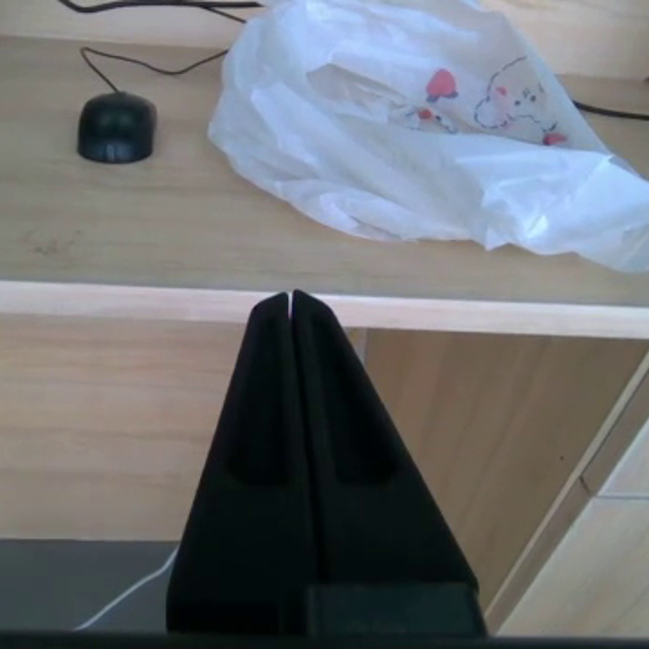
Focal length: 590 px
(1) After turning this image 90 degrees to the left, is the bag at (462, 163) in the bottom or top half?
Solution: top
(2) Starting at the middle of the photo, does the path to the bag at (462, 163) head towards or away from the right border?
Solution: towards
